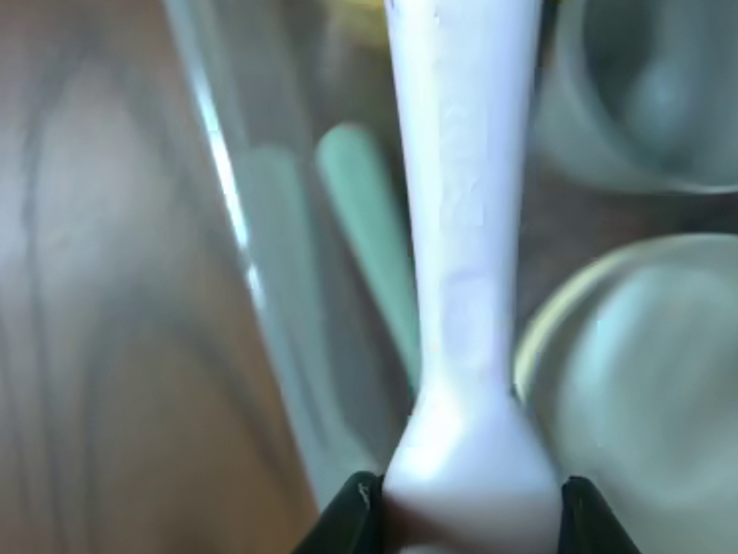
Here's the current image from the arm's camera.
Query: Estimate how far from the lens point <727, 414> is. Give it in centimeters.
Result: 18.5
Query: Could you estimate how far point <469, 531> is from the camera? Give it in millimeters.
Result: 83
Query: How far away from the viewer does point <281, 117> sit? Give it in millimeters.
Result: 244
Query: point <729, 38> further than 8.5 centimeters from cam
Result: Yes.
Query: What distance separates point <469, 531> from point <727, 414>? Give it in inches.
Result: 5.6
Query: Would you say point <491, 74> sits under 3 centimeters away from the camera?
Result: No.
